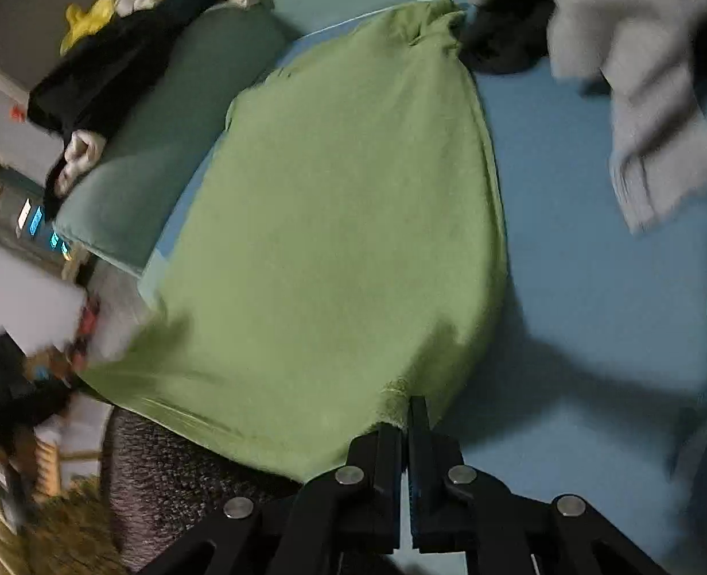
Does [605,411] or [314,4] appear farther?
[314,4]

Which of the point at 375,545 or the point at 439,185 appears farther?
the point at 439,185

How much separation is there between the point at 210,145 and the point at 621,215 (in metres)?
0.719

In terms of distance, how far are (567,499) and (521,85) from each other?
1.087 feet

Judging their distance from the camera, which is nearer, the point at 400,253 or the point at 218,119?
the point at 400,253

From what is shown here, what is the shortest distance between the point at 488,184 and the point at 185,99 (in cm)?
64.2

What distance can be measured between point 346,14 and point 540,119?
50.2 cm

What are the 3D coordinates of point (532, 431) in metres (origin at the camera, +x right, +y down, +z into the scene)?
(0.104, 0.085, 0.178)

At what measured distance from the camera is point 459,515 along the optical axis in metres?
0.066

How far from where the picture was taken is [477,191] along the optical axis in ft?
0.814

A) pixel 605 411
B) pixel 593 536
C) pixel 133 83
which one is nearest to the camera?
pixel 593 536

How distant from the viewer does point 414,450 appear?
89mm

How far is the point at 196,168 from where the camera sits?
0.661m

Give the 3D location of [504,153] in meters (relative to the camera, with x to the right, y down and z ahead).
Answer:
(0.118, -0.109, 0.251)

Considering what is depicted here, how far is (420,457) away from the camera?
86 mm

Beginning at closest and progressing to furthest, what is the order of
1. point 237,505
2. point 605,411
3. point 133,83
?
point 237,505 < point 605,411 < point 133,83

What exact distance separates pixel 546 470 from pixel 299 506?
0.548 ft

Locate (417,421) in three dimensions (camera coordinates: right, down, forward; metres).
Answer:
(0.019, 0.042, 0.103)

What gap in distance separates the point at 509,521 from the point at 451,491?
0.058ft

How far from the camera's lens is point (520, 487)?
0.552 ft

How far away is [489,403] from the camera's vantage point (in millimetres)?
201

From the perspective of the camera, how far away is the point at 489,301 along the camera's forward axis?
0.689 ft

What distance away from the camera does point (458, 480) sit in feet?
0.240
